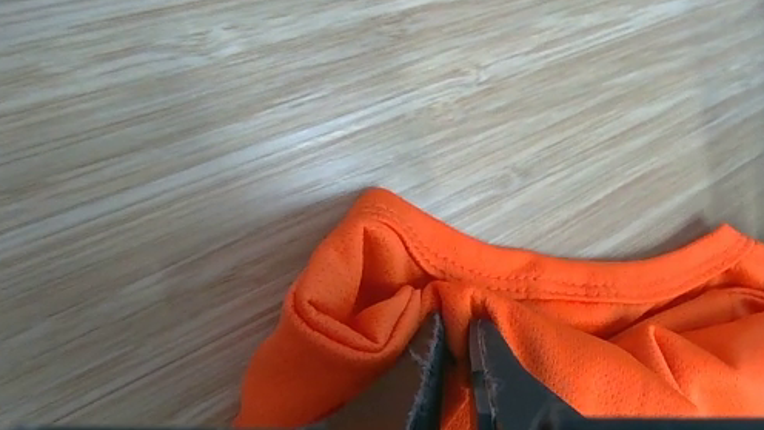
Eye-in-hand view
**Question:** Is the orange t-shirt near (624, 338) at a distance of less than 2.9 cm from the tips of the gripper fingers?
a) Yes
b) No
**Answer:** b) No

